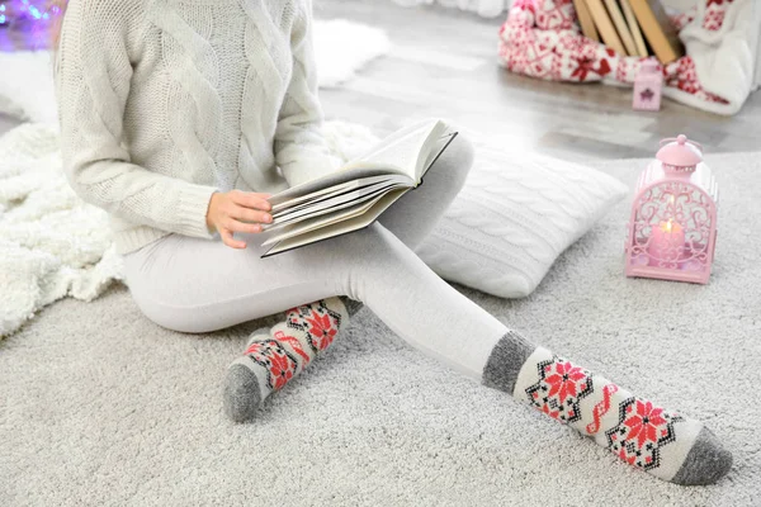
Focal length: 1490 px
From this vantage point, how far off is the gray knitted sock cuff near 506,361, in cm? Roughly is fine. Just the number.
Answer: 204
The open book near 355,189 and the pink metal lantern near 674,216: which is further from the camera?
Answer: pink metal lantern
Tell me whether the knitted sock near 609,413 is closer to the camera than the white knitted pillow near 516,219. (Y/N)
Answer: Y
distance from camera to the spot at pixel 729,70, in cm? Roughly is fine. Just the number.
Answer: 325
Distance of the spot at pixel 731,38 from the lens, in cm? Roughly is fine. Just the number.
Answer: 327
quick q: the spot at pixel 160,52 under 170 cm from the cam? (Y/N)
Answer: N
